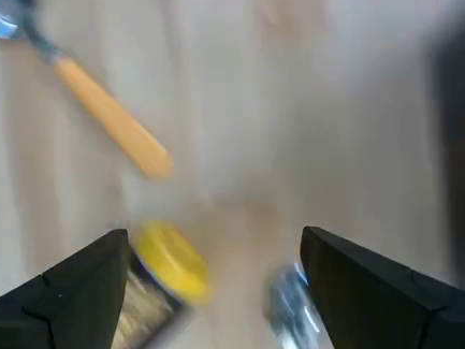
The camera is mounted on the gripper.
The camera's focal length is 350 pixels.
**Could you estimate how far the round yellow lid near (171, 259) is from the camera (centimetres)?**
Approximately 15.9 cm.

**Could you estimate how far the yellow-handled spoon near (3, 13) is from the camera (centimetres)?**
Approximately 22.1 cm.

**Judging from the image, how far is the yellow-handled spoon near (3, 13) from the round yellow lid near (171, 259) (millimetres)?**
That's roughly 191 mm.

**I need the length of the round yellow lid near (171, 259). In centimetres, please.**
About 4.5 cm.

